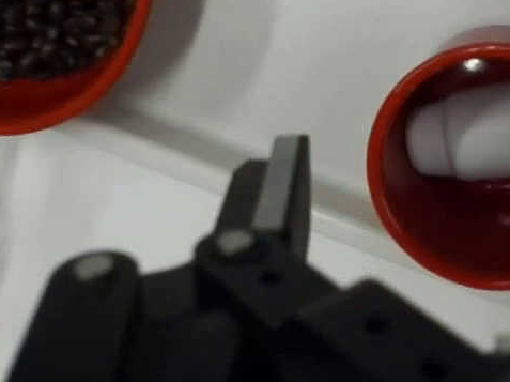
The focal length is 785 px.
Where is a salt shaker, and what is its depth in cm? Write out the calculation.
Pixel: (508, 129)
Opposite edges: (490, 85), (496, 179)
Span in the image = sqrt((496 - 490)^2 + (179 - 85)^2) = 94 px
Actual span ≈ 3.9 cm
Distance = focal length * actual span / span in the image = 785 * 3.9 / 94 = 32.6 cm
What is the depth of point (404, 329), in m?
0.092
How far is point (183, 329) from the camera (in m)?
0.110
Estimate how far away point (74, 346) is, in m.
0.094
